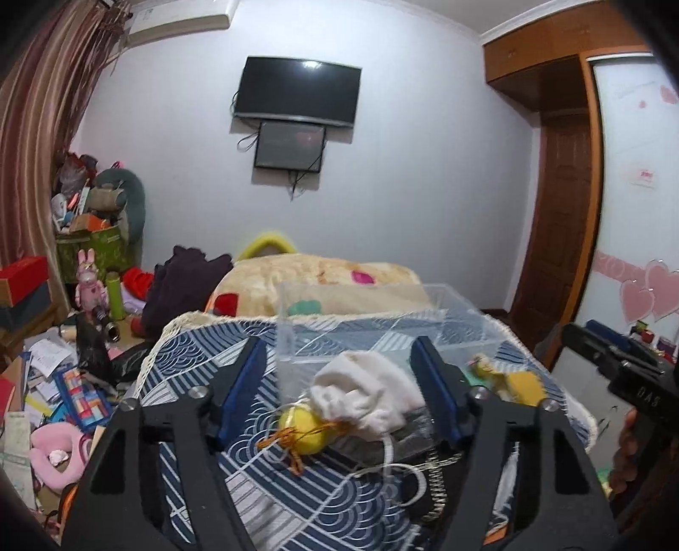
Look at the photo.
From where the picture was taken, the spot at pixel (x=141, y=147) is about 46.4 in away.
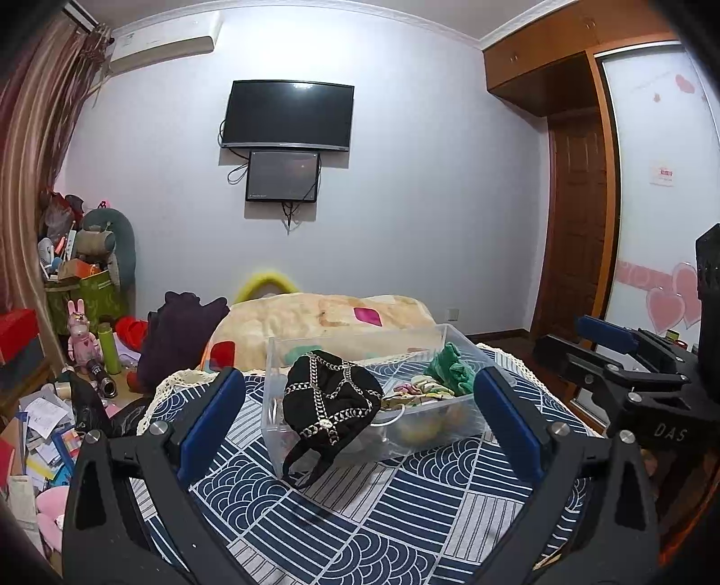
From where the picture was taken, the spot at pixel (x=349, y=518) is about 6.9 in away.
